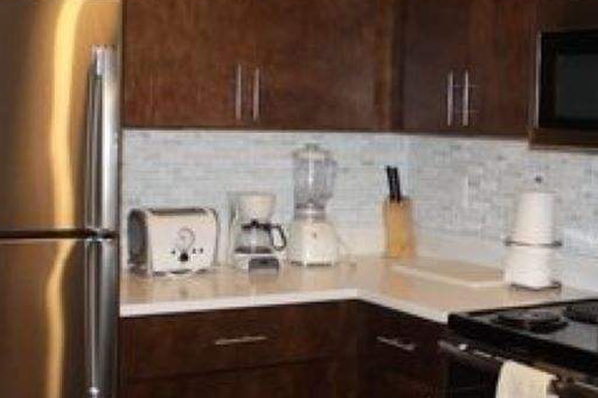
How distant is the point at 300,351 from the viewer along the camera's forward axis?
3.12 meters

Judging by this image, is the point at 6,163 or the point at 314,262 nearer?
the point at 6,163

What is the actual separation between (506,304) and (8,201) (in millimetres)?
1322

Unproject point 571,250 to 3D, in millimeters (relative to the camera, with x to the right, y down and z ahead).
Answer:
(828, 156, 3290)

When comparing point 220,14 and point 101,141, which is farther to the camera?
point 220,14

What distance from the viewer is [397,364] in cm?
305

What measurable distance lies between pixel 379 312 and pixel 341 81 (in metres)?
0.82

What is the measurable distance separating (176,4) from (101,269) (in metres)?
0.92

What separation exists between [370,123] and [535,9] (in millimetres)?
785

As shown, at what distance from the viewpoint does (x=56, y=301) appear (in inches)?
104

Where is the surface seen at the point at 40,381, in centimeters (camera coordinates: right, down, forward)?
(-62, 44, 265)

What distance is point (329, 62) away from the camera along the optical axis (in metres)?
3.49

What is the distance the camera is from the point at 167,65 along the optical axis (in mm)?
3205

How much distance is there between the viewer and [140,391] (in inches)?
115

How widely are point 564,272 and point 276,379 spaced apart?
0.93 m

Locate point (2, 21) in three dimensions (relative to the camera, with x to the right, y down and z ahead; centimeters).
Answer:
(-69, -42, 255)

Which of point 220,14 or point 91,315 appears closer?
point 91,315

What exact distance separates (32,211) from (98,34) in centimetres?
46

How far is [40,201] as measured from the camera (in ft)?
8.58

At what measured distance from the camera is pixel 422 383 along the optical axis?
2.95m

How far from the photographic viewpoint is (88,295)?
105 inches
